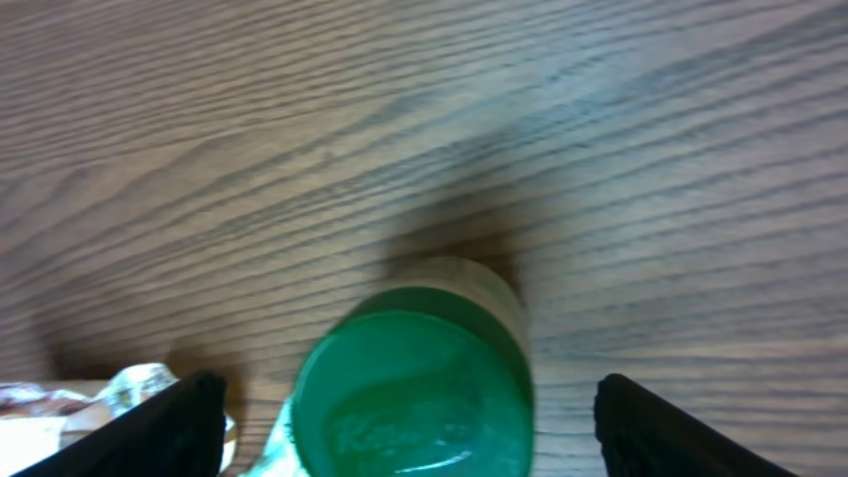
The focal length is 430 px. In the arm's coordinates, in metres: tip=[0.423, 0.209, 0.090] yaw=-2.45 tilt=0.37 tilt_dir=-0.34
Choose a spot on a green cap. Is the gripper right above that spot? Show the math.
Green cap: pixel (414, 390)
Where the gripper would land: (428, 373)
Offset right in the image ~ -0.003 m
Offset up in the image ~ -0.004 m
Image right, in the arm's axes = (cos(yaw), sin(yaw)) = (cos(-2.45), sin(-2.45)) = (-0.770, -0.638)
Image up, in the arm's axes = (-sin(yaw), cos(yaw)) = (0.638, -0.770)
Move = offset right * image right + offset up * image up = -0.003 * (-0.770, -0.638) + (-0.004) * (0.638, -0.770) = (0.000, 0.005) m
Goal = tip + move = (0.423, 0.209) + (0.000, 0.005) = (0.423, 0.214) m
Distance to move = sqrt(0.000**2 + 0.005**2) = 0.005 m
Lined up (within 0.02 m)? 0.005 < 0.02, so yes
